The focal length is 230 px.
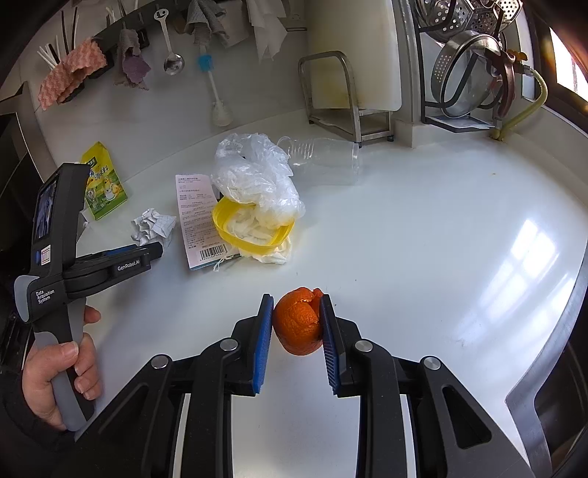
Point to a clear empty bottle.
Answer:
(323, 160)

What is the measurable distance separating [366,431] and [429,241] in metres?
0.181

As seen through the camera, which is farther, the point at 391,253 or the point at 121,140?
the point at 121,140

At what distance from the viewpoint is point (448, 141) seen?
1.048 ft

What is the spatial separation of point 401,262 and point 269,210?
11.9cm

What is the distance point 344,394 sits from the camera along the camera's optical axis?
63 millimetres

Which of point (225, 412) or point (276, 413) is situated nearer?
point (225, 412)

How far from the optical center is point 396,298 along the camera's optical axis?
0.498 ft

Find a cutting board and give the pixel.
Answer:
(373, 61)

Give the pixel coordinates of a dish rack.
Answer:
(467, 74)

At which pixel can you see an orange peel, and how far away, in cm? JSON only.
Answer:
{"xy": [298, 321], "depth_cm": 9.9}

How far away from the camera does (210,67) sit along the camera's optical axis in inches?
13.02

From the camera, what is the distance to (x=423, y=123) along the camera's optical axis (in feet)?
0.958

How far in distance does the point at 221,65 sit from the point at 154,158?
10.38 inches

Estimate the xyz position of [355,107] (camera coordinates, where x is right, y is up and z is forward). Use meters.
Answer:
(0.092, 0.218, 0.286)

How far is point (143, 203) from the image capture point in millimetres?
380

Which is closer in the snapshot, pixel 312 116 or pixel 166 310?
pixel 166 310

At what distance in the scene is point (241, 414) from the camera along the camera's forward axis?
0.375 feet

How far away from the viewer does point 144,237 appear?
223mm

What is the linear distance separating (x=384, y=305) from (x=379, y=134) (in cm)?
30.5

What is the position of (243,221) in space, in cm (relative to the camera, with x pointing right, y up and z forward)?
(-4.8, 2.7, 20.7)
